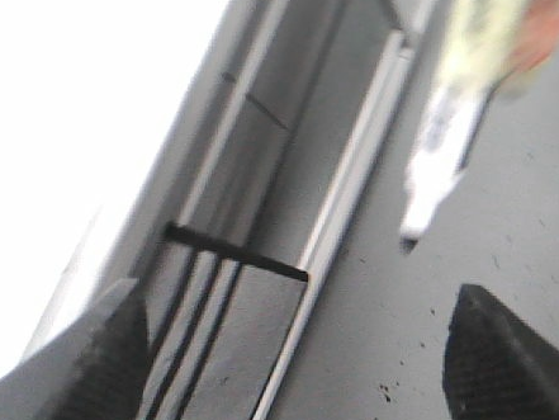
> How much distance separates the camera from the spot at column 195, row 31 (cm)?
approx. 32cm
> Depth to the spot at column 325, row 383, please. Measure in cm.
approx. 108cm
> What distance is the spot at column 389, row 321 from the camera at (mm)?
approx. 1060mm
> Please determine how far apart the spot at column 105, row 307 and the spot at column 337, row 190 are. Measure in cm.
approx. 59cm
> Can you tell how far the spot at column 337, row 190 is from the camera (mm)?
approx. 681mm
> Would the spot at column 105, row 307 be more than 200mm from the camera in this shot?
no
